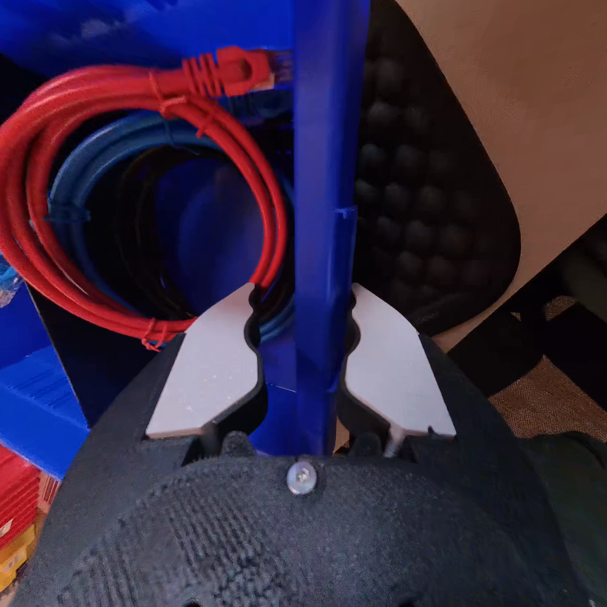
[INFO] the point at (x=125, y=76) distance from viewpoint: 9.0 cm
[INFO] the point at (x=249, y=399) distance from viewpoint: 6.9 cm
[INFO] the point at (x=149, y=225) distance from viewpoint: 17.6 cm
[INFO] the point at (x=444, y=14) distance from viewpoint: 11.3 cm
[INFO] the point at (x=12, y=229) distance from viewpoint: 10.8 cm
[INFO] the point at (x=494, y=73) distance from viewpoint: 11.5 cm
